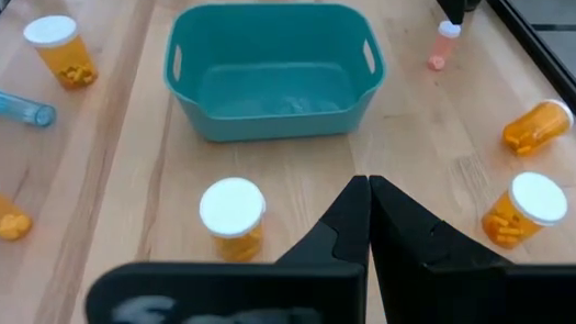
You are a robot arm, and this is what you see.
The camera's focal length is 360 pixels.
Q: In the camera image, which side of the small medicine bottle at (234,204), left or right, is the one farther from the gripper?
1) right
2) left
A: 2
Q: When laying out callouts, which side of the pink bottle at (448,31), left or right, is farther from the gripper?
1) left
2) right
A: 2
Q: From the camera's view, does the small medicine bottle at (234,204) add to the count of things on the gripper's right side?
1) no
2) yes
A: 1
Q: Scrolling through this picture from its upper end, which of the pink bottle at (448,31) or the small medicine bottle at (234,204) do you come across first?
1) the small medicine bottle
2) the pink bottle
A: 2
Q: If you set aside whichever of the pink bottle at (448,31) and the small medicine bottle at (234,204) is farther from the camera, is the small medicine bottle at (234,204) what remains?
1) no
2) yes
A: 2
